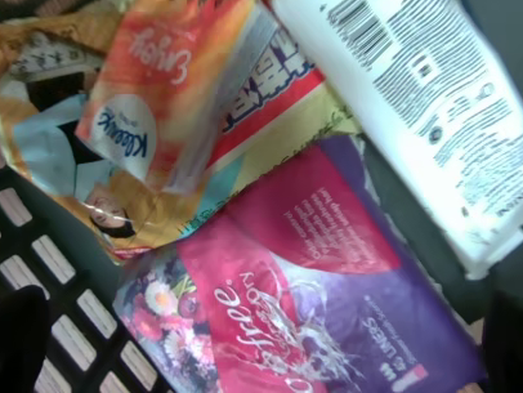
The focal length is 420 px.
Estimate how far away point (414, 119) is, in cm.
16.6
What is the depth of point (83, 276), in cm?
21.9
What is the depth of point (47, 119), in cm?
16.6
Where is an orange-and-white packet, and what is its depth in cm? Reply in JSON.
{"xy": [197, 27], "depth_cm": 14.5}
